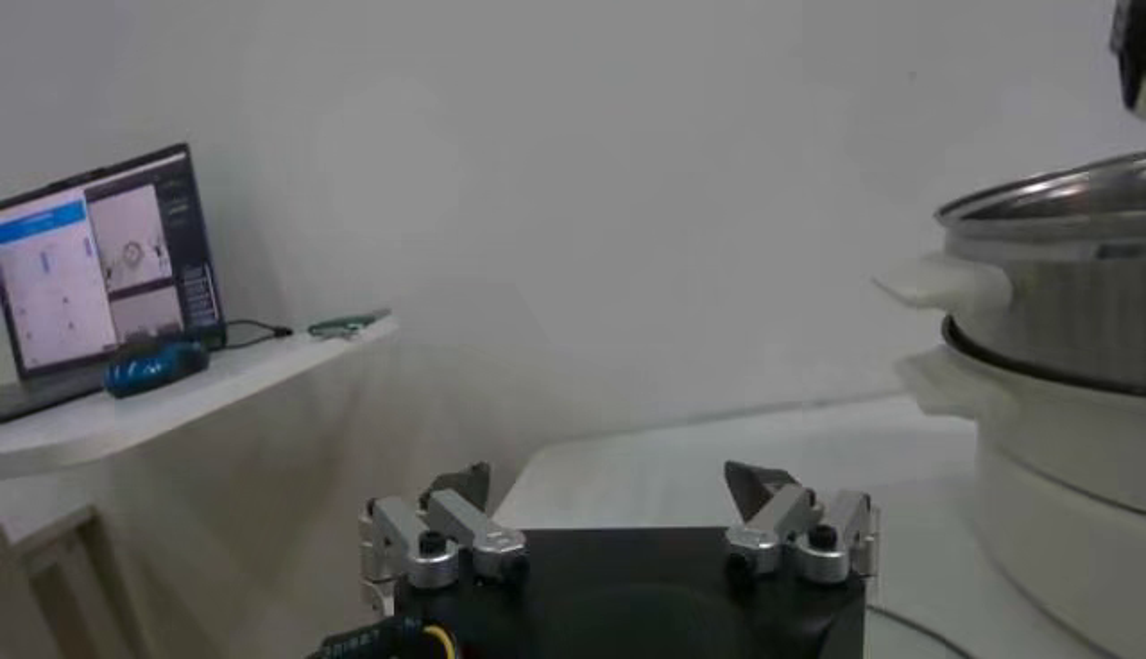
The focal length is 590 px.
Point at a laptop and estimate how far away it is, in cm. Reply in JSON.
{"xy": [104, 255], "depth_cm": 78.6}
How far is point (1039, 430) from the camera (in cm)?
27.5
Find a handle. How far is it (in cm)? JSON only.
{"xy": [953, 285], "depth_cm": 28.5}
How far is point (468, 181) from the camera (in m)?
0.717
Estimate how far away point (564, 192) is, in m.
0.689
